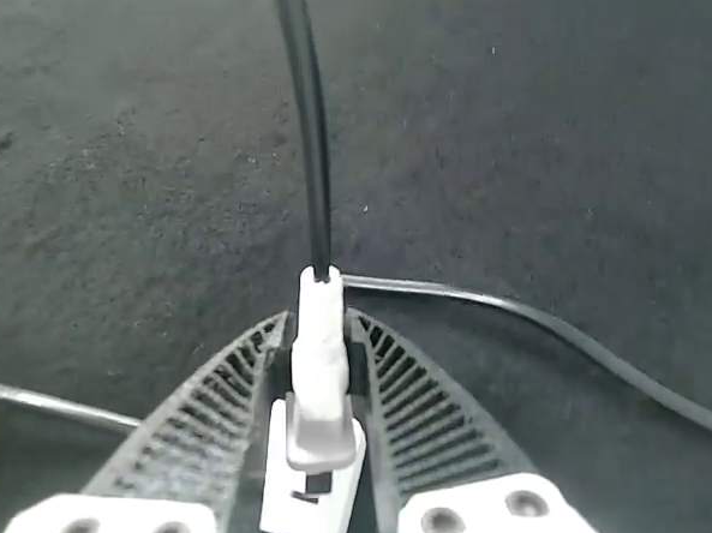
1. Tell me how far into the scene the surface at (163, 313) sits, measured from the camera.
18.1 cm
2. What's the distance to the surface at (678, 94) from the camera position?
20.7 cm
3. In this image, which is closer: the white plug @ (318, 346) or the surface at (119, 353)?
the white plug @ (318, 346)
